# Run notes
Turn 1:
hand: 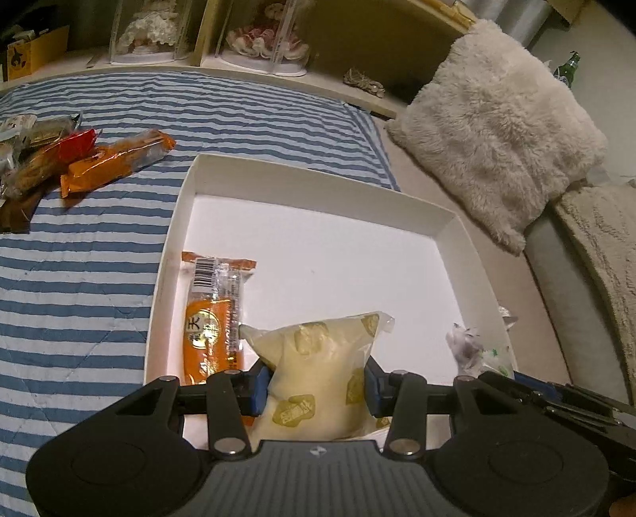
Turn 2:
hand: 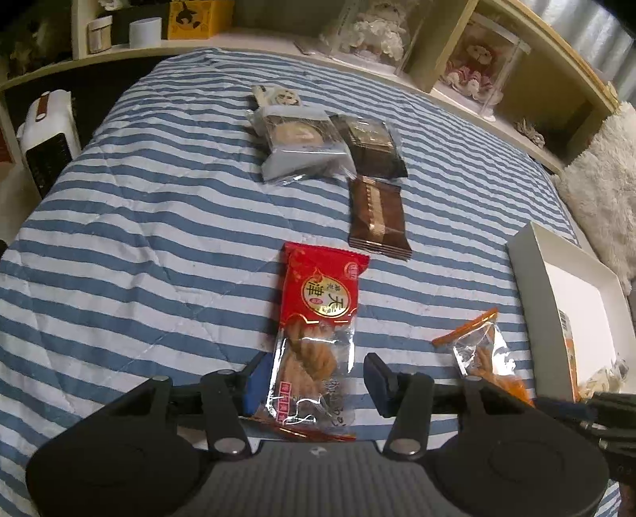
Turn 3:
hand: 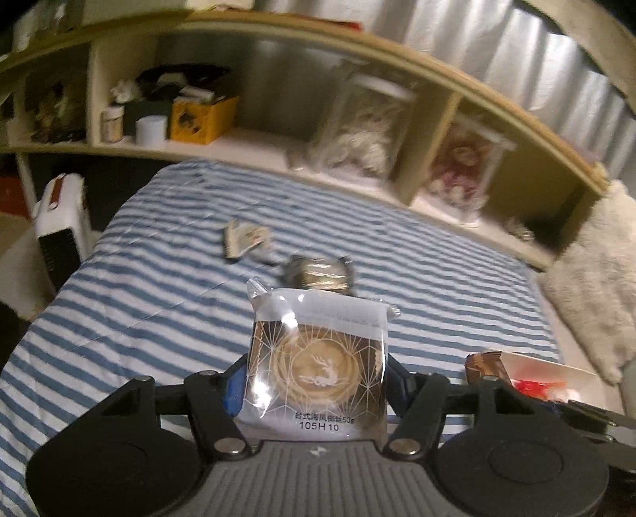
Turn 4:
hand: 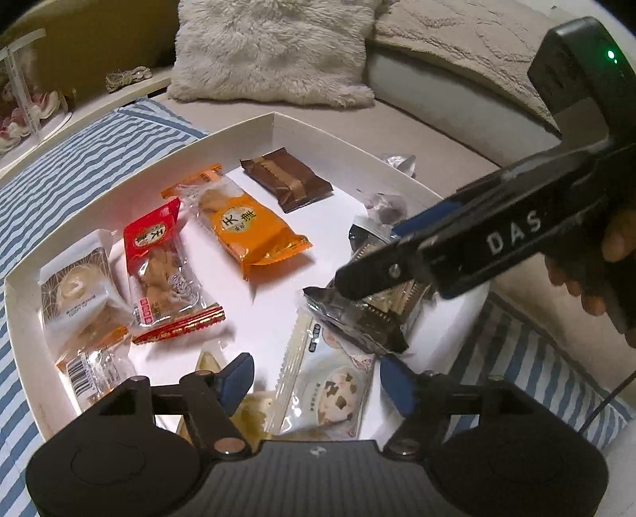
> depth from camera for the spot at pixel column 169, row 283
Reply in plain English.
The spot at pixel column 169, row 283 sits about 177 mm away.
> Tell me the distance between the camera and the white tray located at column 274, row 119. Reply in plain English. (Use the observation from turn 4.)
Maybe 285 mm.
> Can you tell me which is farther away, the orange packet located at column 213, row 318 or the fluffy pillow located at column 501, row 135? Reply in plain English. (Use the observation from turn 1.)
That would be the fluffy pillow.
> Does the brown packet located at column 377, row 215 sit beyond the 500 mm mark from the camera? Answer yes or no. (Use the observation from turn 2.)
no
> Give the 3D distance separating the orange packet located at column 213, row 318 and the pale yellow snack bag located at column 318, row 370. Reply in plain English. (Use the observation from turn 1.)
95 mm
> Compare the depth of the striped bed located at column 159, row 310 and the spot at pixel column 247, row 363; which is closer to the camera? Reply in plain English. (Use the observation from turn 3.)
Going with the spot at pixel column 247, row 363.
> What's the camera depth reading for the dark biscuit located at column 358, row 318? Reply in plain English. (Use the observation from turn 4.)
Looks like 179 mm.
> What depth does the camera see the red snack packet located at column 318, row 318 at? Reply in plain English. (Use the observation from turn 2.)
The red snack packet located at column 318, row 318 sits about 161 mm away.
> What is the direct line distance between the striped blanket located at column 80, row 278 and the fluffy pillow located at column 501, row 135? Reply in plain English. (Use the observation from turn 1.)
Approximately 597 mm.
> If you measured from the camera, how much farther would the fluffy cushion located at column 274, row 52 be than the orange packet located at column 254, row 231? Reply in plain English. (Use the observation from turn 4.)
by 132 mm
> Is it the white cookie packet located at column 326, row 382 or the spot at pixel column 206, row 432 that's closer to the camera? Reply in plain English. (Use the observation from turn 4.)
Closer: the spot at pixel column 206, row 432
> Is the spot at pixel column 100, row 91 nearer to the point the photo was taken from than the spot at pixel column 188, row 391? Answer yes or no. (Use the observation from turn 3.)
no
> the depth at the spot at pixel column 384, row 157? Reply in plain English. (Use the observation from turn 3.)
526 mm or so.
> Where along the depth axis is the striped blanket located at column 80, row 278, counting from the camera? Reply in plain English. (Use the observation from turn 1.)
It's about 188 mm away.
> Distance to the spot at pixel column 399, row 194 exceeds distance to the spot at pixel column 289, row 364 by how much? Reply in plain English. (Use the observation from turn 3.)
Roughly 435 mm farther from the camera.
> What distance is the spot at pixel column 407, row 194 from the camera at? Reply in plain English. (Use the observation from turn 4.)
Roughly 242 mm from the viewpoint.
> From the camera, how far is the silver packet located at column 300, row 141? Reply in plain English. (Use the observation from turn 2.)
It's about 231 mm away.
